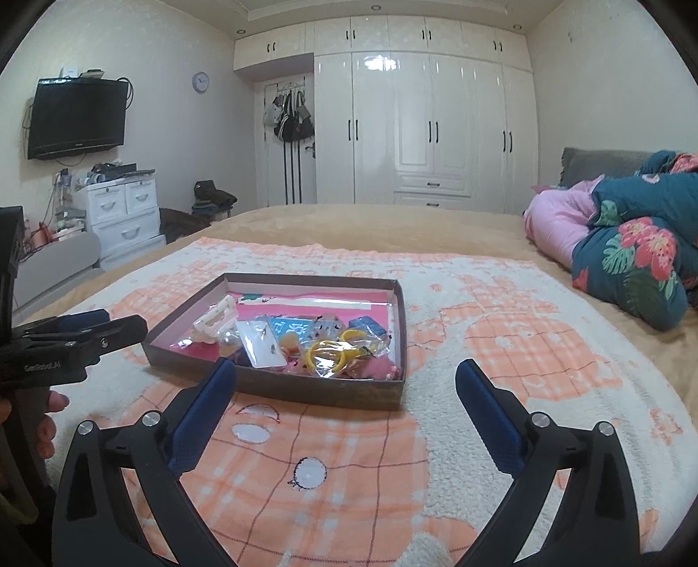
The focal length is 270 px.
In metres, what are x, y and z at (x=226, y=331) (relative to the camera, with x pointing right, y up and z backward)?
(-0.139, -0.054, -0.286)

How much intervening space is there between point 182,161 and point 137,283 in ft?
6.80

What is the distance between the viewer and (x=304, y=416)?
222 millimetres

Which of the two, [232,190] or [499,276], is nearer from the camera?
[499,276]

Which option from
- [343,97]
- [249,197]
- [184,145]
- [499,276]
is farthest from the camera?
[249,197]

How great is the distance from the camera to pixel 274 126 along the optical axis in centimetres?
293.6

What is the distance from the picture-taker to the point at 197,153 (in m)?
2.10

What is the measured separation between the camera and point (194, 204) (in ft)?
7.10

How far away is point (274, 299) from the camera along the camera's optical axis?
433mm

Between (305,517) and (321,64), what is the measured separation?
3171 millimetres

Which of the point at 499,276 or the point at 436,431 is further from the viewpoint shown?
the point at 499,276

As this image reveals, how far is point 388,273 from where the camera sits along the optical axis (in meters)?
0.52

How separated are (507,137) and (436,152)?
31.63 inches

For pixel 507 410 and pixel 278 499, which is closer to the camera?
pixel 507 410

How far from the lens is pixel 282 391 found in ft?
0.76

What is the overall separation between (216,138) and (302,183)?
1216 millimetres

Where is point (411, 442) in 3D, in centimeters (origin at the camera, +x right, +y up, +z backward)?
(5.1, -12.7, -18.8)

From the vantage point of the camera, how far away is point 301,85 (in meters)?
2.67

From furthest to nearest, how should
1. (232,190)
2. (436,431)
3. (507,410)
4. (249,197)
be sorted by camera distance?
(249,197)
(232,190)
(436,431)
(507,410)

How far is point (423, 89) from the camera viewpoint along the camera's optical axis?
2.12 meters

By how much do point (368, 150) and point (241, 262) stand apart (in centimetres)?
229.6

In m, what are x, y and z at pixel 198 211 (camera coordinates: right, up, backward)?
(-1.352, 0.652, -2.124)

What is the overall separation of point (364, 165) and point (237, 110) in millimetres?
1720
